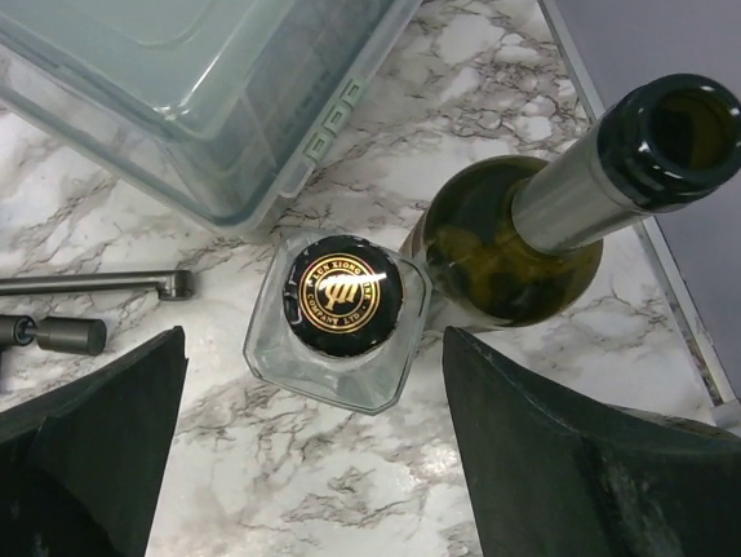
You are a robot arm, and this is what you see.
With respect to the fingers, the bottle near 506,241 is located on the right.
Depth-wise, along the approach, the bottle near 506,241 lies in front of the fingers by 4.6 centimetres.
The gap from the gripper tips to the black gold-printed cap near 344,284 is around 4.1 centimetres.
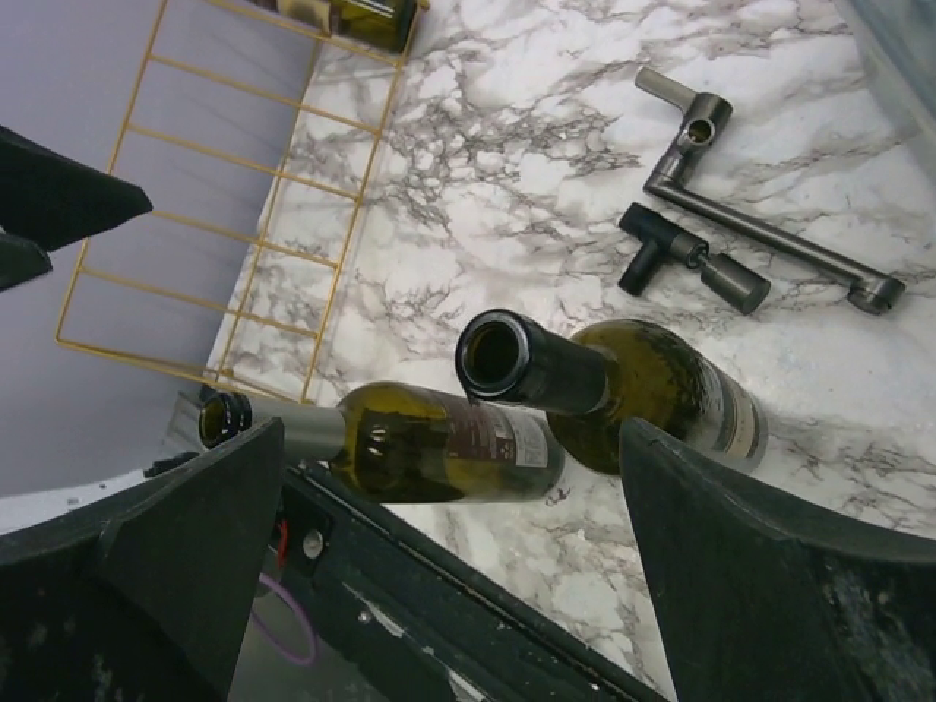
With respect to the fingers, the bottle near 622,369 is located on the right.
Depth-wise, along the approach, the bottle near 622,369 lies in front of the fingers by 6.4 centimetres.
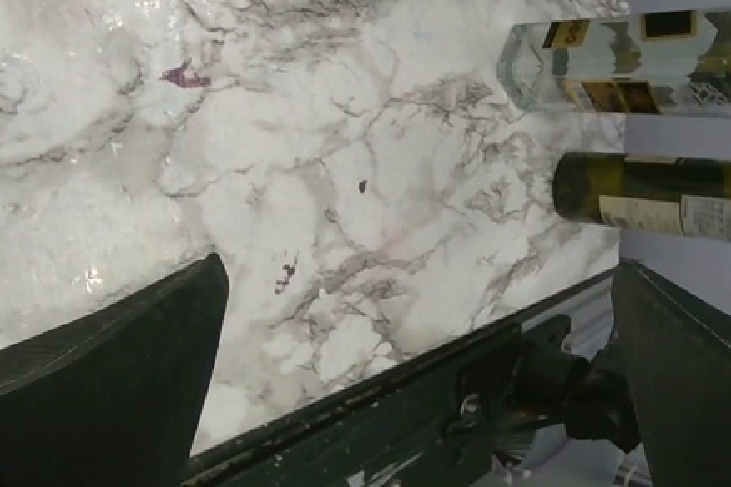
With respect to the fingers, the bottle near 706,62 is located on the right.
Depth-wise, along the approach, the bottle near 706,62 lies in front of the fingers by 28.3 centimetres.
